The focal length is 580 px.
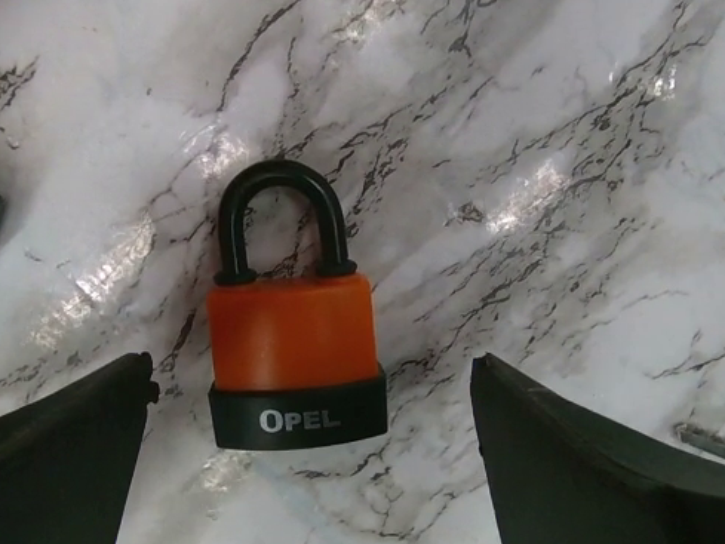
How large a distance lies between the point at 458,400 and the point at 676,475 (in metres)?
0.101

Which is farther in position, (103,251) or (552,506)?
(103,251)

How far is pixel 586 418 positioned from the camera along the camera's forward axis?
100 millimetres

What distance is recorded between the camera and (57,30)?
0.453 feet

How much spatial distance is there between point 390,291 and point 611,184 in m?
0.067

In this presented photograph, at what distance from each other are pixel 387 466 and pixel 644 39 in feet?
0.451

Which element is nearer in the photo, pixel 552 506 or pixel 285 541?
pixel 552 506

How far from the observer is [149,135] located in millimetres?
146

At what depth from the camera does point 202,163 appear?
14.9 cm

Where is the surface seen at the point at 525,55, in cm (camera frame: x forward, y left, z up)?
(15.1, -4.1, 5.5)

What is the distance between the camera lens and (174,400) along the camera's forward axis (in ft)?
0.541

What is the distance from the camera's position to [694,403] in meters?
0.182

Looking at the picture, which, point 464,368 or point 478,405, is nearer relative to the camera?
point 478,405

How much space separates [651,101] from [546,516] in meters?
0.113

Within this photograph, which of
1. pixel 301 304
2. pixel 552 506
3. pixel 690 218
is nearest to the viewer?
pixel 552 506

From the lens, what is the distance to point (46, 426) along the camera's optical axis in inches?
3.68

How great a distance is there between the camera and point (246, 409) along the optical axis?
143mm

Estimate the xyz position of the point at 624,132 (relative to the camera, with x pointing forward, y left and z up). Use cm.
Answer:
(15.8, -7.0, 3.7)

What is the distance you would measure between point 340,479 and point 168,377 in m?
0.061

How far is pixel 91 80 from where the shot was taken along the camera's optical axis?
14.2cm

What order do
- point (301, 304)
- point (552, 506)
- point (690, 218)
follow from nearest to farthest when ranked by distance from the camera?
point (552, 506)
point (301, 304)
point (690, 218)

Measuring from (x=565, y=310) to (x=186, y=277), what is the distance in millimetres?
108

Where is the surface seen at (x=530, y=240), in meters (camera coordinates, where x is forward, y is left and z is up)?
(0.163, -0.046, 0.008)
